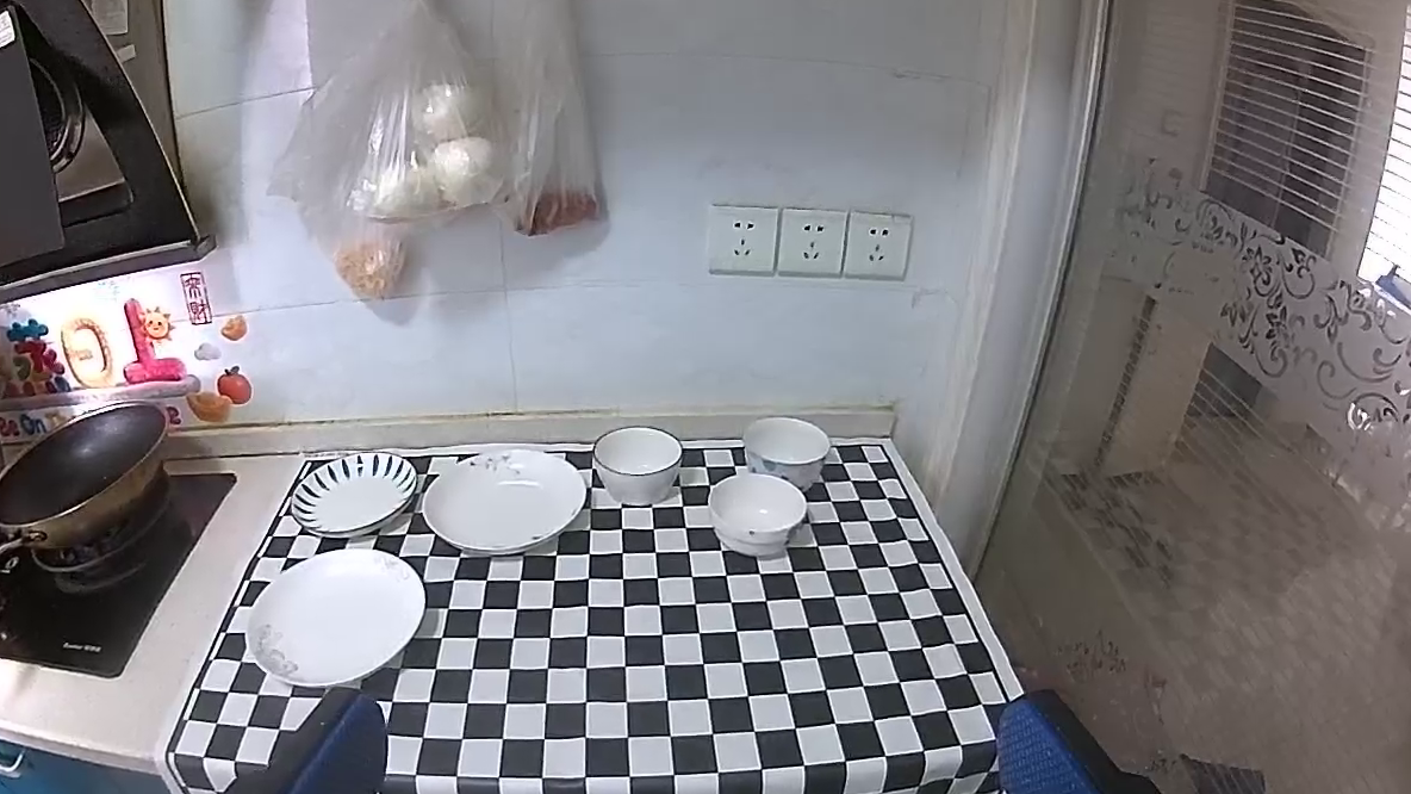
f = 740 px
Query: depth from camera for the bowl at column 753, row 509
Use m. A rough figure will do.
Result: 0.89 metres
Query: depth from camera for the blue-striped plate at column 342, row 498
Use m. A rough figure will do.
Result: 0.92 metres
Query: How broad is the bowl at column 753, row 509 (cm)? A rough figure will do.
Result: 11 centimetres
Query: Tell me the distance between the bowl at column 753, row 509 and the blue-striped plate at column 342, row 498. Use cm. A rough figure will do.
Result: 55 centimetres
